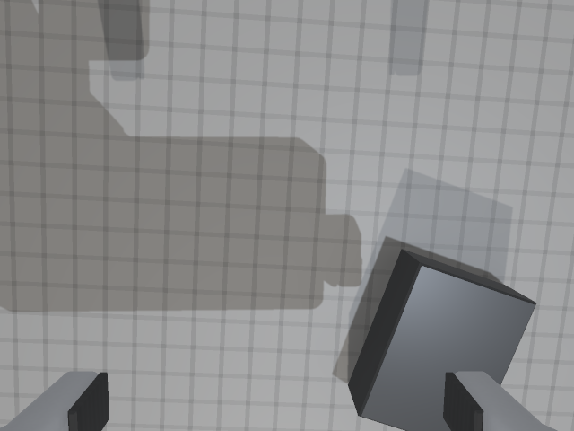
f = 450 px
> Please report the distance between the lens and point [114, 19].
~167 mm
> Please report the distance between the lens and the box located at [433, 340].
~164 mm
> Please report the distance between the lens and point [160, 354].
~186 mm
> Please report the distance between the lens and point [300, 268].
~183 mm
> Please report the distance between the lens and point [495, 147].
~179 mm
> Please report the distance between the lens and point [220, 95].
~172 mm
